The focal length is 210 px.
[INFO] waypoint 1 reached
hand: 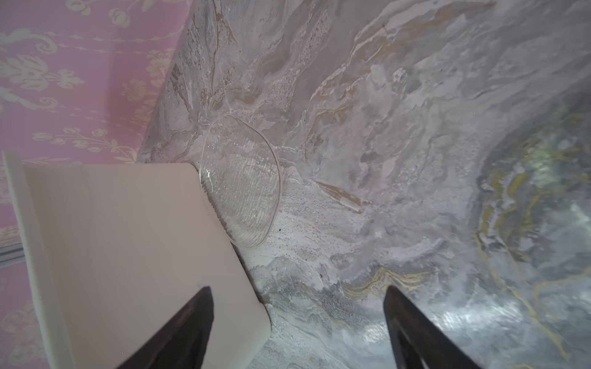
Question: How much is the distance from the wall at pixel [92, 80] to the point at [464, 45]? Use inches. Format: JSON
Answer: {"value_in": 18.9}

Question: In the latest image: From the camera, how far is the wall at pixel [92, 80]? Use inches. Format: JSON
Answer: {"value_in": 13.0}

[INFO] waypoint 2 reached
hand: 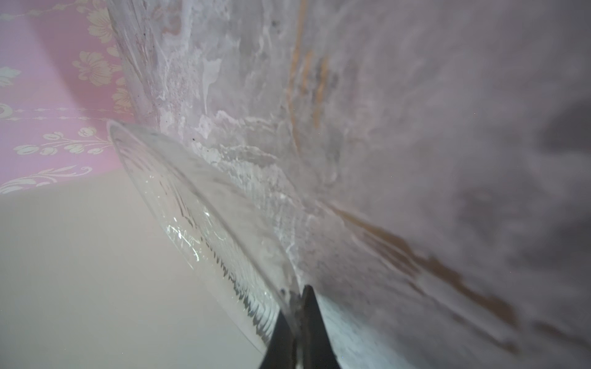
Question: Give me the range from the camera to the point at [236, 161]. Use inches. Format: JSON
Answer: {"value_in": 4.5}

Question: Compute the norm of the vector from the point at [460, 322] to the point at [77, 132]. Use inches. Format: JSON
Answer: {"value_in": 20.1}

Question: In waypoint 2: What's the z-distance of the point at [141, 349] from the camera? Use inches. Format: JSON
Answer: {"value_in": 5.8}

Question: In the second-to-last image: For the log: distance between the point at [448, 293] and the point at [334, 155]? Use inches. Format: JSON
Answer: {"value_in": 5.2}

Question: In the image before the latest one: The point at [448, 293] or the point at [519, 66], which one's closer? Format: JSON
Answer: {"value": "point at [519, 66]"}

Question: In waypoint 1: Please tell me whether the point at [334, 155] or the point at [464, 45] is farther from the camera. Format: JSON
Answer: {"value": "point at [334, 155]"}

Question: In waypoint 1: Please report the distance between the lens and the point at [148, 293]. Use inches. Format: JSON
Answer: {"value_in": 7.9}

